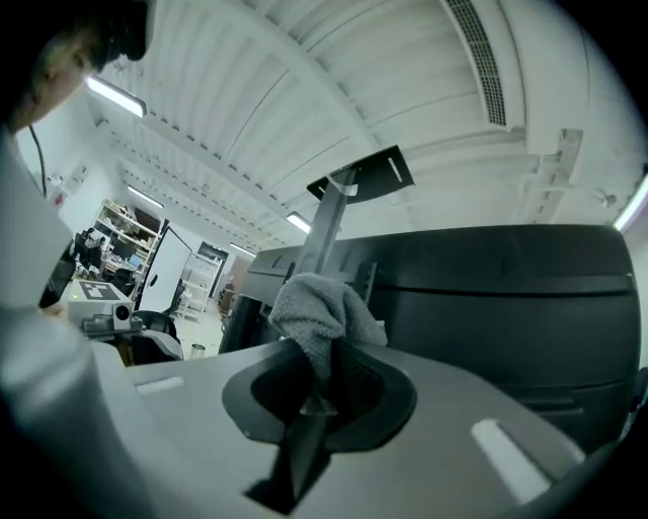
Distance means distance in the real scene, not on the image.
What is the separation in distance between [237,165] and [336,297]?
2433 mm

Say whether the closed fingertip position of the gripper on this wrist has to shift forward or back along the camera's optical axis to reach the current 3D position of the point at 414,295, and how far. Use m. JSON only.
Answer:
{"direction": "forward", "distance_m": 0.102}

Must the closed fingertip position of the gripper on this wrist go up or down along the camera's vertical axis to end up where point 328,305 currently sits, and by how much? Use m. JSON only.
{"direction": "up", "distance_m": 0.023}

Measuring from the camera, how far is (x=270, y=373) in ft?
0.20

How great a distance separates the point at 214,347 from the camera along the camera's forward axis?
8.470ft

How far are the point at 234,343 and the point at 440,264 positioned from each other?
14.89 inches

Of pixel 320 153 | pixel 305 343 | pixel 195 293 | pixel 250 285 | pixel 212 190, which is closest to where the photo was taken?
pixel 305 343

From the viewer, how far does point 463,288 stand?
0.17m

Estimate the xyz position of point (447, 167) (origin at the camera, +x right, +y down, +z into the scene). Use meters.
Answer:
(1.126, -0.836, 1.055)

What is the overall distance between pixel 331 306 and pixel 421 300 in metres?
0.17

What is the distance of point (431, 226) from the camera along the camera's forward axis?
1799mm

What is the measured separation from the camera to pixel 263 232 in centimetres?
373.5

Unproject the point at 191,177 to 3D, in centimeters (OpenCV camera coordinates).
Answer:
(-246.7, -151.3, 212.6)

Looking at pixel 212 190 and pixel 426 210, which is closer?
pixel 426 210

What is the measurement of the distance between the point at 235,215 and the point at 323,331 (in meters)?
3.90

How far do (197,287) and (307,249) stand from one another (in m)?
4.90

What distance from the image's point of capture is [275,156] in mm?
1530

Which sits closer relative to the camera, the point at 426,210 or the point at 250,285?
the point at 250,285

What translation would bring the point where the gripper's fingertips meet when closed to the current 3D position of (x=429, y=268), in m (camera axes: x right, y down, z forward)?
(0.175, -0.038, 0.109)

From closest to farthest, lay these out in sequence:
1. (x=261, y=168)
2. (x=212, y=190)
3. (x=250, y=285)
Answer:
(x=250, y=285) → (x=261, y=168) → (x=212, y=190)

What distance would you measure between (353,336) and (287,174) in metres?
2.08

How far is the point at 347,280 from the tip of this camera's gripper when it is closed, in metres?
0.20

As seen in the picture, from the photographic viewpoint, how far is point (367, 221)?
2128 millimetres

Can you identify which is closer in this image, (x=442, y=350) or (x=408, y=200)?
(x=442, y=350)

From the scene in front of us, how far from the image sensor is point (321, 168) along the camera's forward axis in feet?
5.14

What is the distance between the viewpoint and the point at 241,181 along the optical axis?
6.293 feet

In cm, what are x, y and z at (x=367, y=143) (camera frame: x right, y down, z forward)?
(34.1, -91.8, 102.4)
